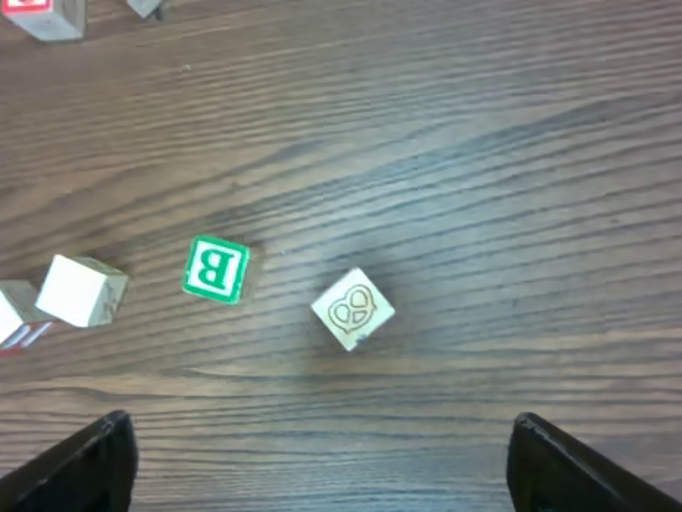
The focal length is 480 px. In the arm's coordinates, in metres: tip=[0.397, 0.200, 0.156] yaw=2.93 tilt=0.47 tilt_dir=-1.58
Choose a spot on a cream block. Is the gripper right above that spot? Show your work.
Cream block: pixel (353, 308)
Where the gripper would land: (348, 346)
Error right in the image ~ 0.002 m
Error up in the image ~ 0.018 m
Image right, in the arm's axes = (cos(yaw), sin(yaw)) = (cos(2.93), sin(2.93)) = (-0.978, 0.210)
Image up, in the arm's axes = (-sin(yaw), cos(yaw)) = (-0.210, -0.978)
Move = error right * image right + error up * image up = 0.002 * (-0.978, 0.210) + 0.018 * (-0.210, -0.978) = (-0.006, -0.017) m
Goal = tip + move = (0.397, 0.200) + (-0.006, -0.017) = (0.391, 0.183) m
Distance to move = sqrt((-0.006)**2 + (-0.017)**2) = 0.018 m
Lined up (within 0.02 m)? 0.018 < 0.02, so yes
